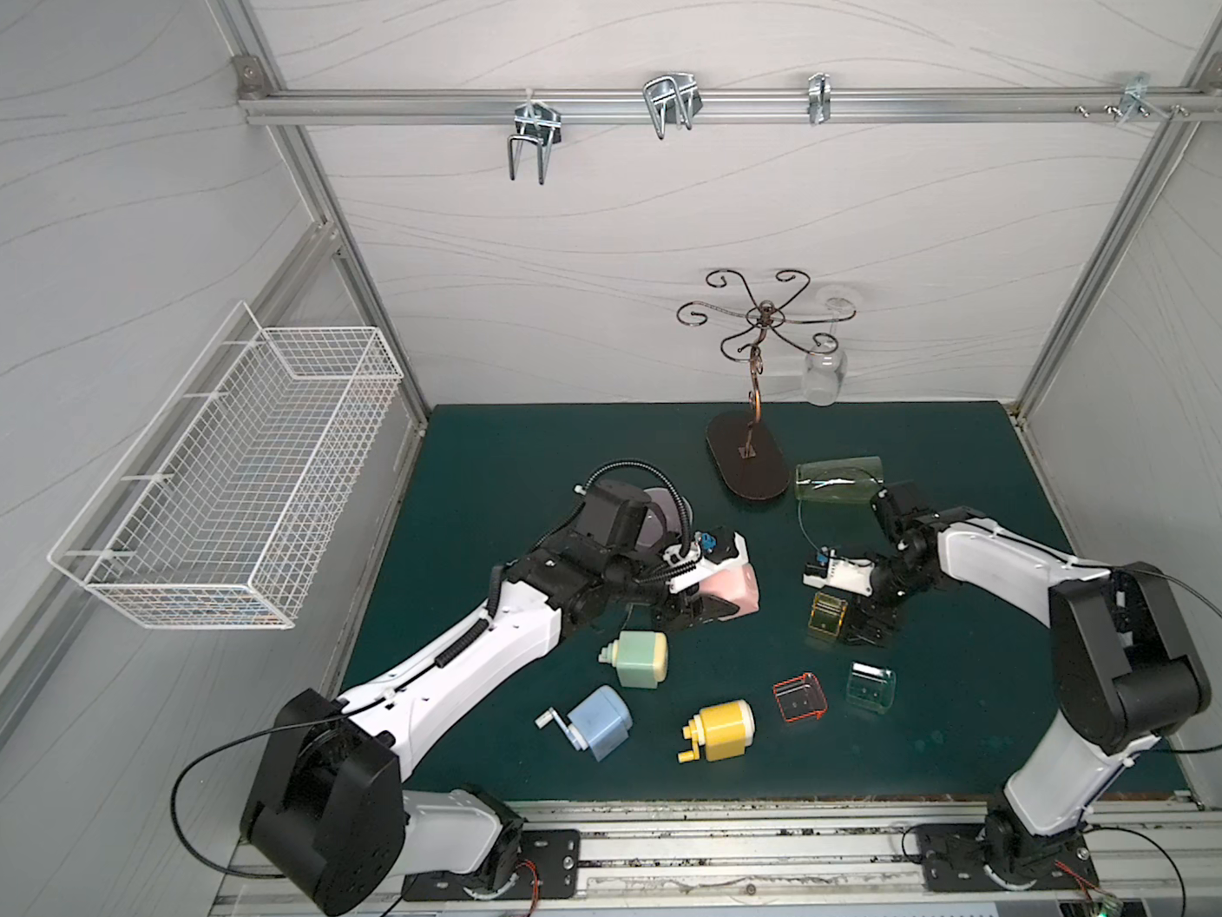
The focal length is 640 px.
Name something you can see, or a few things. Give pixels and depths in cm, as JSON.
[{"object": "red clear tray", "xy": [801, 697], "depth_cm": 87.9}, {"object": "yellow pencil sharpener", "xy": [719, 730], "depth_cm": 77.4}, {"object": "green pencil sharpener", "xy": [640, 657], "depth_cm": 84.0}, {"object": "green clear tray", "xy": [870, 685], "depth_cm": 89.2}, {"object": "white wire basket", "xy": [232, 502], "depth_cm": 69.9}, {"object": "copper wine glass stand", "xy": [747, 447], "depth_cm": 114.2}]
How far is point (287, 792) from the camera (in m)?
0.422
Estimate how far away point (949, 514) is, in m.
0.723
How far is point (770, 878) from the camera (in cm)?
74.5
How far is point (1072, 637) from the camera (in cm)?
50.0
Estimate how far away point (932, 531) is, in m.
0.693
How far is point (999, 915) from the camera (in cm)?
72.1
